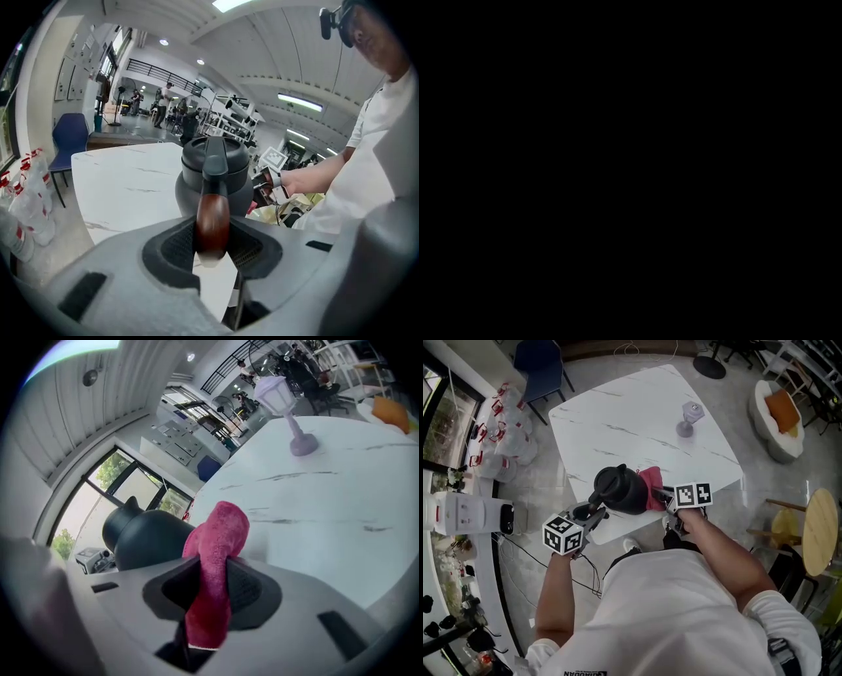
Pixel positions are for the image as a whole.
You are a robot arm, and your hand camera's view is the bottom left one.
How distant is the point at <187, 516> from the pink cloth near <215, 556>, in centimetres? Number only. 151.3
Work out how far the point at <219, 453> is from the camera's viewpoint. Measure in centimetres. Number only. 213.5
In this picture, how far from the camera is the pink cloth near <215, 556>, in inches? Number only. 3.5
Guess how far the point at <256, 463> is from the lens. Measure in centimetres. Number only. 32.0
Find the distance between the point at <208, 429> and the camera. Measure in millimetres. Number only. 2870
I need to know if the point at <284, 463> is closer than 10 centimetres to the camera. No
